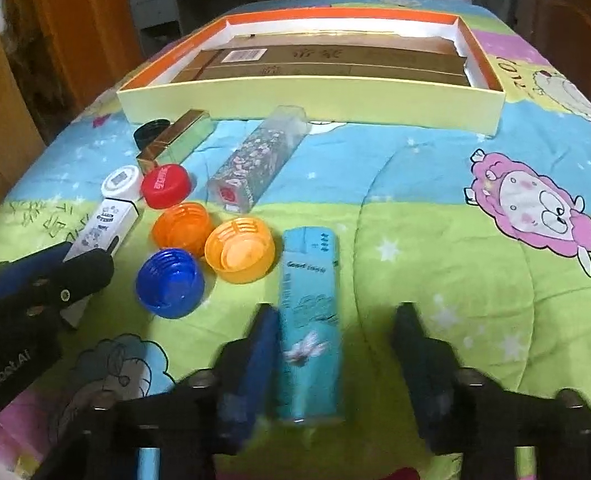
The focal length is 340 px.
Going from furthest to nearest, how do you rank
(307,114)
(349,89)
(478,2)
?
(478,2), (307,114), (349,89)

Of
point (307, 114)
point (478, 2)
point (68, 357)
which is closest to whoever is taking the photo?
point (68, 357)

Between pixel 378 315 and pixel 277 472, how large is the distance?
0.070 meters

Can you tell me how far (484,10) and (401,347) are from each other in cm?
71.2

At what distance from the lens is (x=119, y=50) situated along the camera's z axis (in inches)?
14.03

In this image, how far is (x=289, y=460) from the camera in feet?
0.320

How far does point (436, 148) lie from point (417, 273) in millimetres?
94

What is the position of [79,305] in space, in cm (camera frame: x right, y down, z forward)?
(-10.7, 3.3, 14.2)

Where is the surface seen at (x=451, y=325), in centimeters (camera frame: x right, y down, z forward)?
(5.9, 3.4, 12.0)

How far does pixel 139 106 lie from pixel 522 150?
0.292m

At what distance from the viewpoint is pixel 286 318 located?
12.2 centimetres

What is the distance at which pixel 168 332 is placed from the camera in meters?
0.136

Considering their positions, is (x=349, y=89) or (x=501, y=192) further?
(x=349, y=89)

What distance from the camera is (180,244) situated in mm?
157

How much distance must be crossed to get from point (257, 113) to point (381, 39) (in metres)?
0.205

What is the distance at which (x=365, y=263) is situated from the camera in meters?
0.145

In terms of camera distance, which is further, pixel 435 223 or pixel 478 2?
pixel 478 2

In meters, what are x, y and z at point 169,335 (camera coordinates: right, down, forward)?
(-0.054, 0.040, 0.135)

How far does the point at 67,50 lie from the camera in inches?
11.26

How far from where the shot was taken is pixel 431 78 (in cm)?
24.7

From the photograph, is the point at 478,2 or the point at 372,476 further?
the point at 478,2

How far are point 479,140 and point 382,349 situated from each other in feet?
0.509

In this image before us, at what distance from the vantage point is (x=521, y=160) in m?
0.177
